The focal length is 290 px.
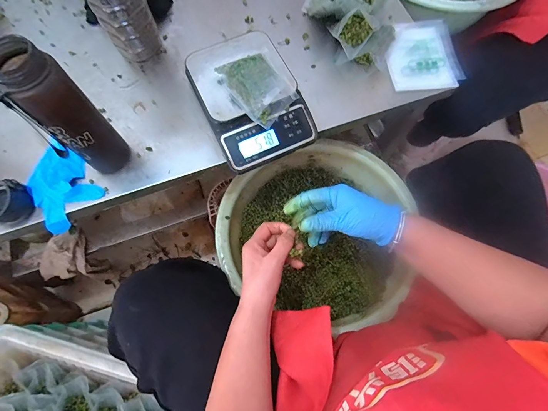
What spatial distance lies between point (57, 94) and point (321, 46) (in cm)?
43.4

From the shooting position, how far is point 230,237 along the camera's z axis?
21.97 inches

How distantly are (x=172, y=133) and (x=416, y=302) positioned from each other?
1.582 feet

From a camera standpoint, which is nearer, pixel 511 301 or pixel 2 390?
pixel 511 301

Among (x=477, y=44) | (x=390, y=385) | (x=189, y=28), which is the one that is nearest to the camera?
(x=390, y=385)

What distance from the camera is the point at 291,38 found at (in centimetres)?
56.0

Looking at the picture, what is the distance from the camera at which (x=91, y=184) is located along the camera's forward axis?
18.07 inches

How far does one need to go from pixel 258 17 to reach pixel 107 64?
0.30 metres

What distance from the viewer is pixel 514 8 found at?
58.8cm

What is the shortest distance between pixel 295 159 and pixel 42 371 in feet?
2.01

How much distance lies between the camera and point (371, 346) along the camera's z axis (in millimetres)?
391

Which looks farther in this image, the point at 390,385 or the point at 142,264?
the point at 142,264

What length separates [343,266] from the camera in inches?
22.37

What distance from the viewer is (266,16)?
22.63 inches

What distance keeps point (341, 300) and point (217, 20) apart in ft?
1.95

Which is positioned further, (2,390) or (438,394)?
(2,390)

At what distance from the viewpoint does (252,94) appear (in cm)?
43.8

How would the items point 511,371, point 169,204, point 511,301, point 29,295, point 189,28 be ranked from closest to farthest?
point 511,371, point 511,301, point 189,28, point 29,295, point 169,204

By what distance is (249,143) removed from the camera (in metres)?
0.46

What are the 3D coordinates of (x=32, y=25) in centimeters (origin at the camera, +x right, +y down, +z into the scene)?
(-46.5, -34.7, 56.7)

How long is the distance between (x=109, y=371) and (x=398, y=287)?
539mm

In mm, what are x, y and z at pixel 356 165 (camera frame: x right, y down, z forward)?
(173, -85, 619)

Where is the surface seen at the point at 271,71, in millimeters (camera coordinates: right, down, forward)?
(-4, -204, 449)
